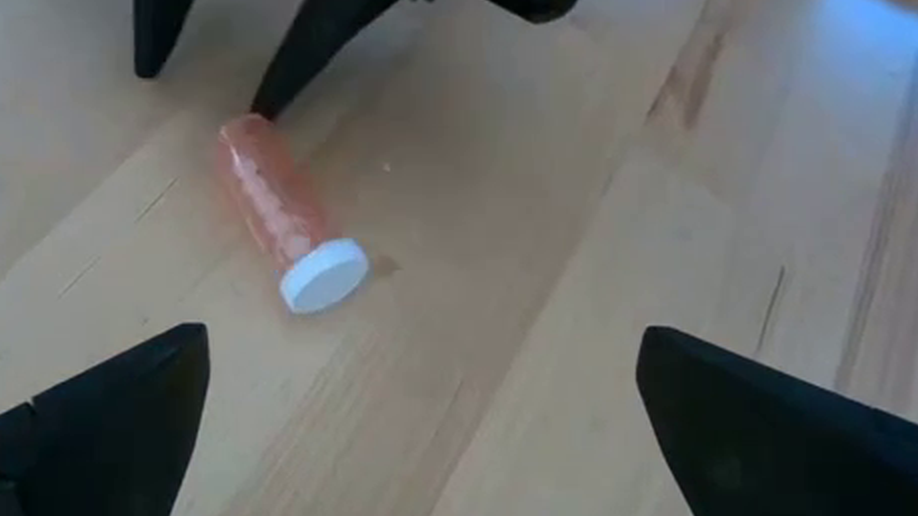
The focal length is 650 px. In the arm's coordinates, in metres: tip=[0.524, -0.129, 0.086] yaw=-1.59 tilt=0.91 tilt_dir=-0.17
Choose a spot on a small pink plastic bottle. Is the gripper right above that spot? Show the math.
Small pink plastic bottle: pixel (321, 259)
Going straight down, the gripper lands at: (346, 472)
Offset right in the picture: about -0.011 m
Offset up in the picture: about 0.057 m
Picture right, in the arm's axes = (cos(yaw), sin(yaw)) = (cos(-1.59), sin(-1.59)) = (-0.019, -1.000)
Picture up, in the arm's axes = (-sin(yaw), cos(yaw)) = (1.000, -0.019)
Move = offset right * picture right + offset up * picture up = -0.011 * (-0.019, -1.000) + 0.057 * (1.000, -0.019) = (0.057, 0.010) m
Target = tip + move = (0.524, -0.129) + (0.057, 0.010) = (0.581, -0.119) m
Length of the move = sqrt(0.057^2 + 0.010^2) = 0.058 m
Lined up (within 0.02 m)? 0.058 >= 0.02, so no
